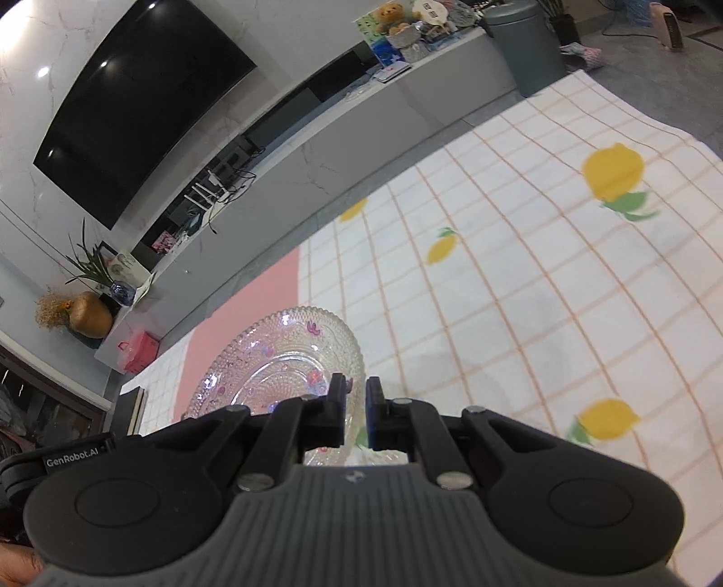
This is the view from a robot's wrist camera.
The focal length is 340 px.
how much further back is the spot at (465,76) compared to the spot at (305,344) 36.5 in.
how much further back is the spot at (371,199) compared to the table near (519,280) 8.2 in.
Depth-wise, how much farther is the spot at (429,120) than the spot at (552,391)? 41.8 in.
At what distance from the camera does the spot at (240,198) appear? 56.2 in.
